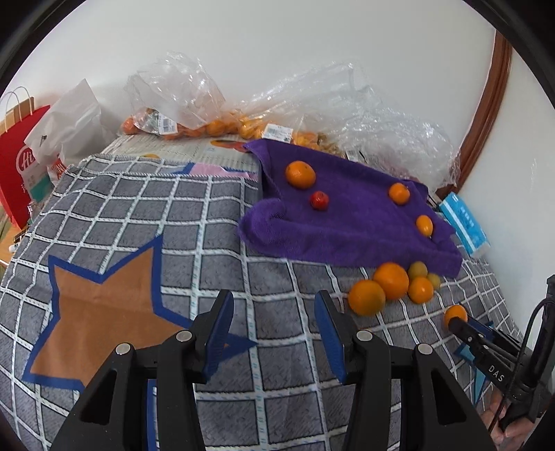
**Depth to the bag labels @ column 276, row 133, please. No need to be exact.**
Relative to the camera, the bag labels @ column 276, row 133 sits at a depth of 37 cm.

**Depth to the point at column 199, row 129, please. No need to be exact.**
Relative to the camera, the point at column 199, row 129 sits at a depth of 33 cm.

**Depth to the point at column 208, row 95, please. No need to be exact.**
Relative to the camera, the point at column 208, row 95 sits at a depth of 24 cm.

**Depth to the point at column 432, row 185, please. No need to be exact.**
Relative to the camera, the point at column 432, row 185 sits at a depth of 47 cm.

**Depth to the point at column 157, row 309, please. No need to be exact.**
Relative to the camera, the point at column 157, row 309 sits at a depth of 13 cm.

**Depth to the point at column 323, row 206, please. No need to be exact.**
Relative to the camera, the point at column 323, row 206 sits at a depth of 26 cm.

